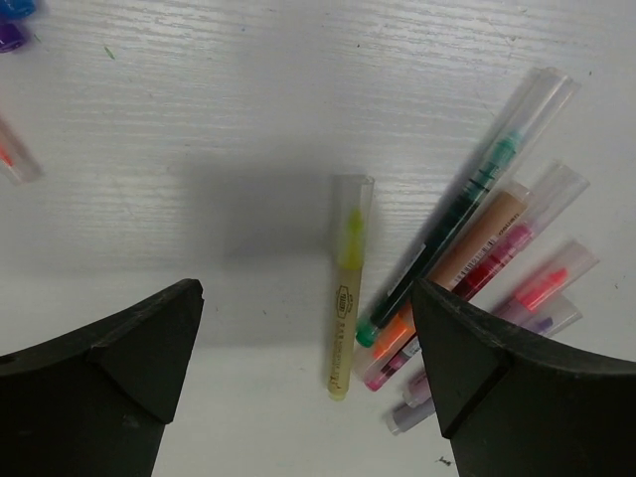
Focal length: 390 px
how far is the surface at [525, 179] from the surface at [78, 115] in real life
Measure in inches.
7 in
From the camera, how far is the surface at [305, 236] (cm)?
17 cm
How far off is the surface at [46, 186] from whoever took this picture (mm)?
148 mm
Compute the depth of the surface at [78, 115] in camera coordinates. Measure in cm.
14 cm
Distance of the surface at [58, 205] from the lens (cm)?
15 cm
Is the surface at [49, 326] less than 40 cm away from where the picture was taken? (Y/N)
Y
